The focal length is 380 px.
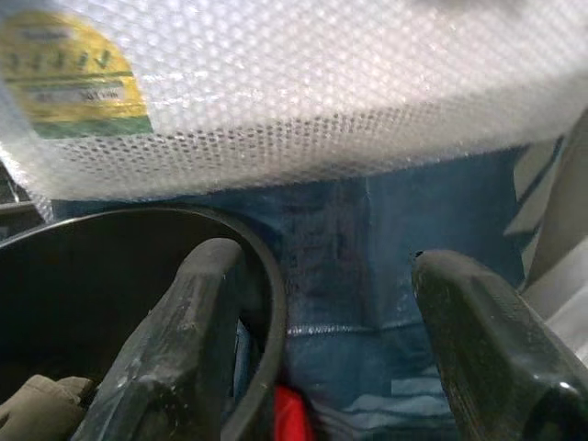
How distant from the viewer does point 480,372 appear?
0.067 meters

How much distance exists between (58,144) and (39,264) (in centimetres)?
15.4

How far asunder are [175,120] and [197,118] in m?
0.017

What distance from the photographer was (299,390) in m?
0.566

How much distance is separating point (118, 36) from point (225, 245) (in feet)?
0.704

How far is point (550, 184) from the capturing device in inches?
16.33

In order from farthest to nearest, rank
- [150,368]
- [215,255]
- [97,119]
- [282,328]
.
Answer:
[97,119] → [282,328] → [215,255] → [150,368]

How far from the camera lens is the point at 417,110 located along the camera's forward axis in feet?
1.026

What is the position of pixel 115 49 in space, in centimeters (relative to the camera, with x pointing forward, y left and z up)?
(24.5, 11.9, 11.3)

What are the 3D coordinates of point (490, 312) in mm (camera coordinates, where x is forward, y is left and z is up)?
(67, -35, -17)

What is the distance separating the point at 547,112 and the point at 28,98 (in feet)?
1.404

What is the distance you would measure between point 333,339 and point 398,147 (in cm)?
28.2

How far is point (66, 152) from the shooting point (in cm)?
30.2

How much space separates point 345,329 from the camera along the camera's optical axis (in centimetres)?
49.7

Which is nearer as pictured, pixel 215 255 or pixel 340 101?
pixel 215 255

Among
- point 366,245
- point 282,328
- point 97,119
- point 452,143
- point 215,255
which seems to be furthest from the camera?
point 366,245

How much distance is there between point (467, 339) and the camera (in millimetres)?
72

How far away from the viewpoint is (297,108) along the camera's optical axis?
295mm

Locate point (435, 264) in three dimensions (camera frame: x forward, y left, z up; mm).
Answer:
(88, -33, -10)

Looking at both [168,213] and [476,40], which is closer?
[476,40]

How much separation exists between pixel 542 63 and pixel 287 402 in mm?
469

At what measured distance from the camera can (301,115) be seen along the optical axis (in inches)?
11.84

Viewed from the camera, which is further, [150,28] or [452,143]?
[452,143]
